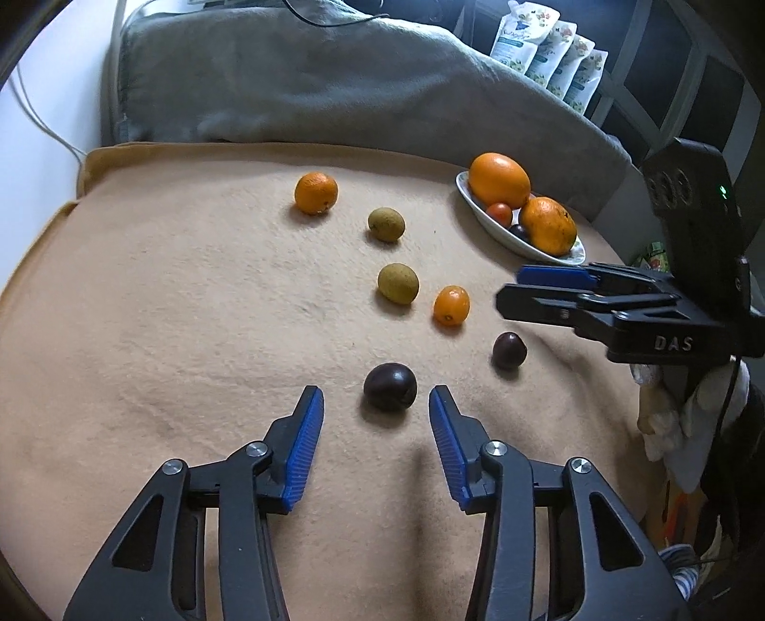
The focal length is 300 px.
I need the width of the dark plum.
Approximately 1.0 inches.

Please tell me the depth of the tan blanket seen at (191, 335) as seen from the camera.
I'd estimate 5.4 inches.

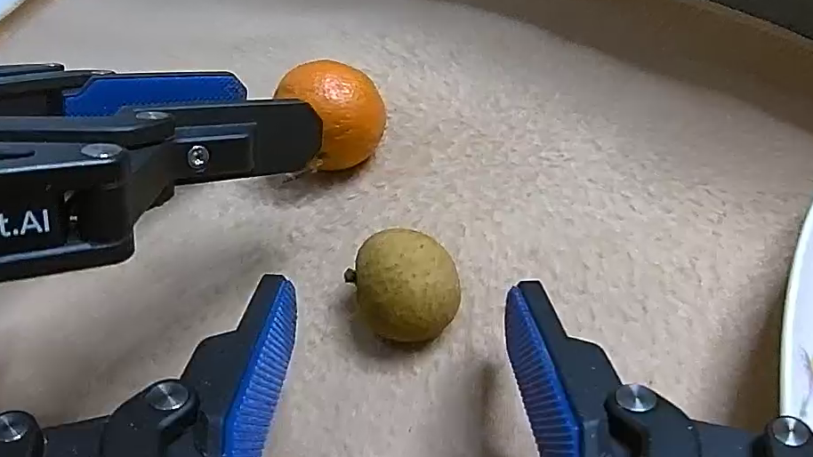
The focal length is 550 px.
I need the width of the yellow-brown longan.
Approximately 1.0 inches.

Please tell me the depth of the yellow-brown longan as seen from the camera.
I'd estimate 5.1 inches.

